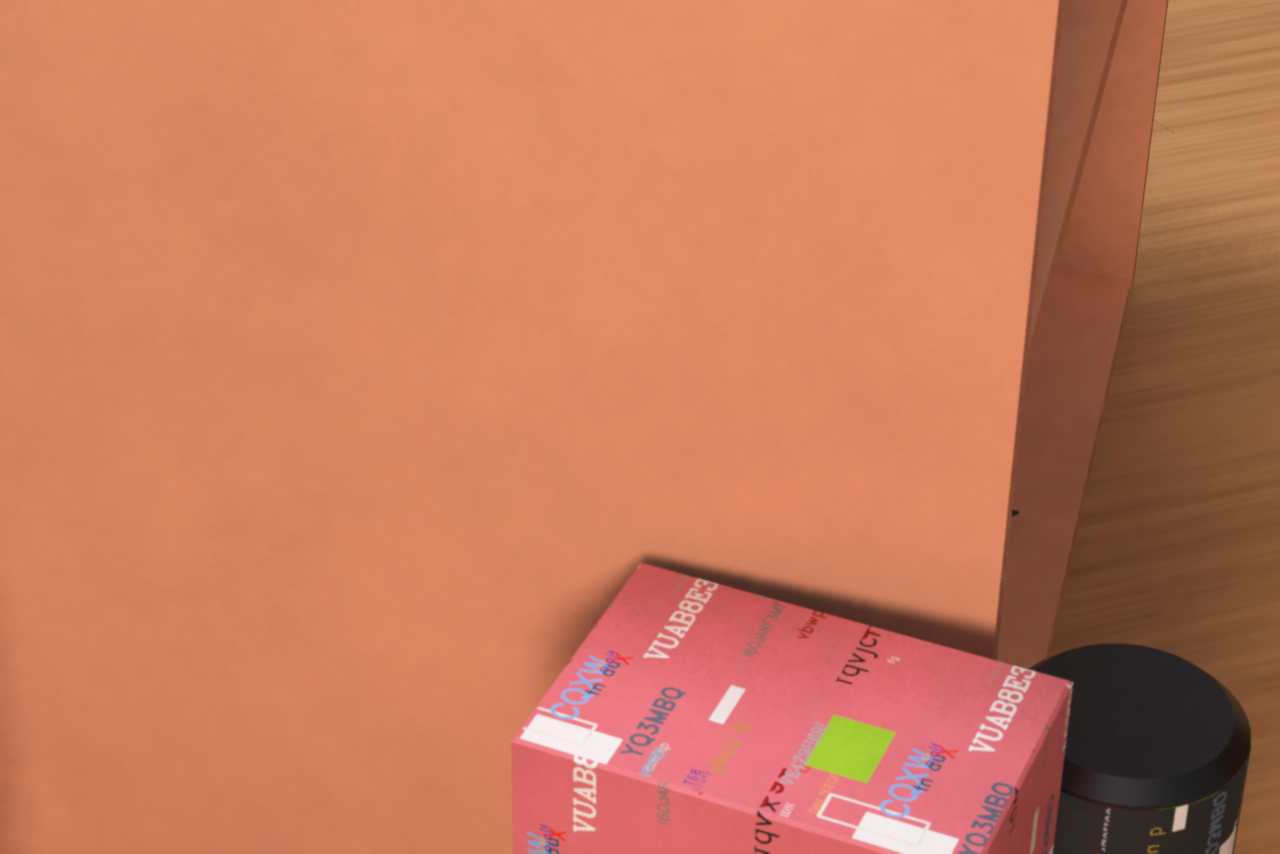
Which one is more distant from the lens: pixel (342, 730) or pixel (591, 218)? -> pixel (342, 730)
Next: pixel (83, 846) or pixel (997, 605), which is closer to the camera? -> pixel (997, 605)
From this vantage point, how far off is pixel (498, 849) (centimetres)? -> 72.3 centimeters
